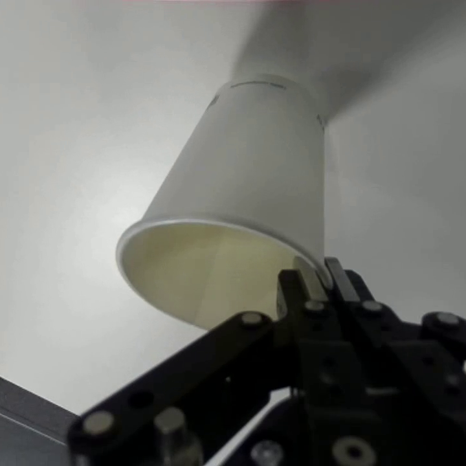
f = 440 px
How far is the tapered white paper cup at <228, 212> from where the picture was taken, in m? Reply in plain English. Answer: The z-distance from the camera to the tapered white paper cup at <228, 212> is 0.142 m.
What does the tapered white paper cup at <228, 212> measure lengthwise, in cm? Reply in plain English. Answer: The overall length of the tapered white paper cup at <228, 212> works out to 11.2 cm.
